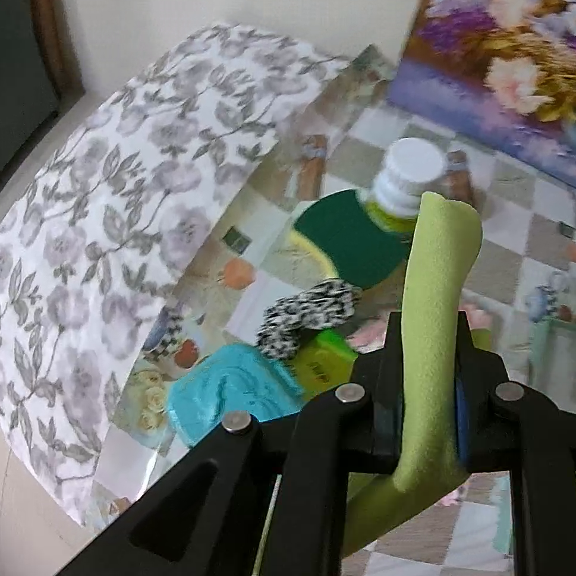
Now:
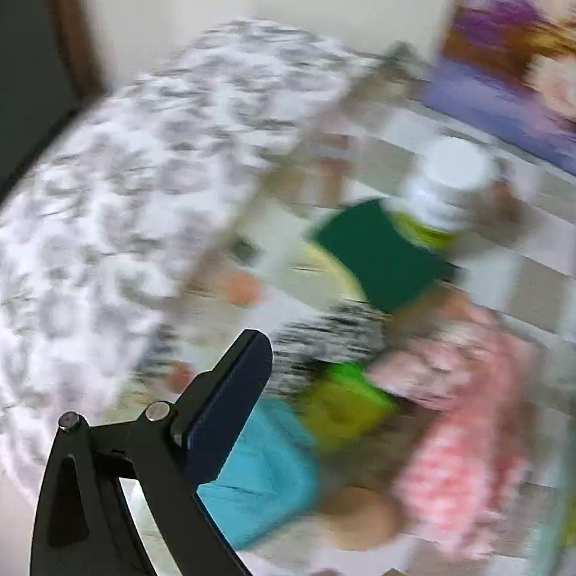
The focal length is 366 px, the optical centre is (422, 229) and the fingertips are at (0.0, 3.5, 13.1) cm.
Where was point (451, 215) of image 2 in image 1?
[413, 204]
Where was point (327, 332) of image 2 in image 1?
[308, 303]
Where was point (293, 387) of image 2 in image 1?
[283, 352]
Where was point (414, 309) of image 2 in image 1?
[387, 285]
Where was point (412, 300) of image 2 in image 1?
[385, 278]
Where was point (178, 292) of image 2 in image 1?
[179, 280]
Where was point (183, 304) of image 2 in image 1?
[184, 290]
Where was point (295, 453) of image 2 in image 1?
[289, 399]
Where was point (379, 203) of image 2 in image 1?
[355, 195]
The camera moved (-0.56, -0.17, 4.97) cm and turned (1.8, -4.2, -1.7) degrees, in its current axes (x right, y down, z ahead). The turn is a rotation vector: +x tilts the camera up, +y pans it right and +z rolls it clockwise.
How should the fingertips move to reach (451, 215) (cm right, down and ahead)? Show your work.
Same point in image 1: (413, 204)
Lens distortion: small
Without the rotation = (413, 204) rotated by (-1.8, 4.2, 1.7) degrees = (440, 216)
Disparity in x = 440 − 451 = -11 px
Pixels from centre = 440 − 422 = 18 px
Depth = (focal length × move right − pixels from centre × move ahead) / disparity = (366 × (-0.56) − 18 × 4.97) / (-11) = (-204.96 − 89.46) / (-11) = -294.42 / (-11) = 26.8 cm
Right of the camera = (x − centre x) × depth / focal length = (451 − 422) × 26.8 / 366 = 2.1 cm
Down from the camera = (y − centre y) × depth / focal length = (215 − 229) × 26.8 / 366 = -1.0 cm
From the fingertips = (right, down, depth) − fingertips = (2.1, -1.0, 26.8) − (0.0, 3.5, 13.1) = (2.1, -4.5, 13.7) cm
Is that point where the fingertips would close? no
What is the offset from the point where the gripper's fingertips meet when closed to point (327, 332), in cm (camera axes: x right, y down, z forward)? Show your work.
Same point in image 1: (308, 303)
Lens distortion: too large to triangulate
Depth ≈ 21.8 cm
Right of the camera ≈ -6.0 cm
Down from the camera ≈ 6.5 cm
From the fingertips = (right, down, depth) − fingertips = (-6.0, 6.5, 21.8) − (0.0, 3.5, 13.1) = (-6.0, 3.0, 8.7) cm
Is that point where the fingertips would close? no
